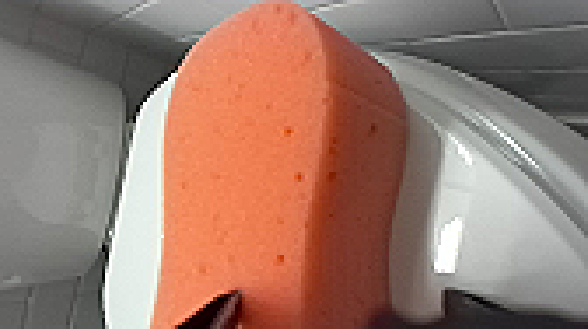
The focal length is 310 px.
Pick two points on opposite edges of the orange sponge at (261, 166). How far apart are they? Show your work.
True size ≈ 11.8 cm
Edges: (164, 161), (398, 175)
Size in pixels = √((398 - 164)² + (175 - 161)²) = 234 px
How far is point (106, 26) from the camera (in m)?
0.500
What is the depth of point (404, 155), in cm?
13.8
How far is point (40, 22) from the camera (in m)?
0.528
